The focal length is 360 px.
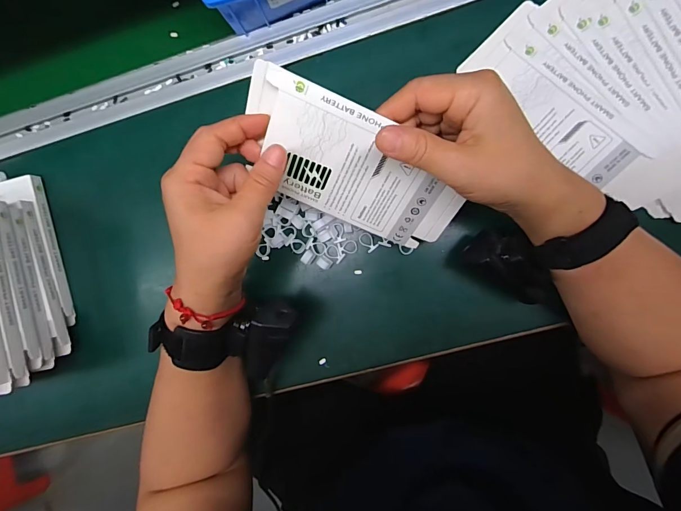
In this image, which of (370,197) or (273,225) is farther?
(273,225)

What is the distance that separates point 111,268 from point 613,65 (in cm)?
49.6

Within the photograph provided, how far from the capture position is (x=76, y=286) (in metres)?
0.373

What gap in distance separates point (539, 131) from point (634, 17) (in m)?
0.102

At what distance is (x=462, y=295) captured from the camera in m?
0.331

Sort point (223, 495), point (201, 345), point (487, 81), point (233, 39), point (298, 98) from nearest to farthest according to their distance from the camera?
point (487, 81), point (298, 98), point (201, 345), point (223, 495), point (233, 39)

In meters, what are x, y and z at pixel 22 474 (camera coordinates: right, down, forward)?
(-0.951, 0.655, 1.084)

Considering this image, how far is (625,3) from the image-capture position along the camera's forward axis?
278 millimetres

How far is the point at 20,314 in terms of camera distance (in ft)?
1.034

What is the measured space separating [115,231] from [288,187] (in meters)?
0.220

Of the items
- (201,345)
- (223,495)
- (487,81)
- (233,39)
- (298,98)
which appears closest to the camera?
(487,81)

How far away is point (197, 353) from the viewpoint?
0.266 m

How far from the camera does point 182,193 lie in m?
0.225

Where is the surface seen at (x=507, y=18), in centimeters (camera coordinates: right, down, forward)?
(13.8, -19.6, 29.9)

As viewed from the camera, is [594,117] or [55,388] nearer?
[594,117]

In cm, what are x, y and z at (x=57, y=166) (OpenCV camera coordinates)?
(-27.9, -8.8, 35.6)

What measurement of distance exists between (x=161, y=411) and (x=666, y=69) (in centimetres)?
47.6

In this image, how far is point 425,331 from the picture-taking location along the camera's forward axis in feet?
1.098

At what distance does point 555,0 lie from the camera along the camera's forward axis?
290 millimetres

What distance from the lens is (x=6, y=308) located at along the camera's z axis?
0.305 meters

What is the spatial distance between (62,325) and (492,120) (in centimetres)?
41.0

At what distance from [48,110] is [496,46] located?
43.1cm

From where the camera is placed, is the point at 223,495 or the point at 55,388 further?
the point at 55,388
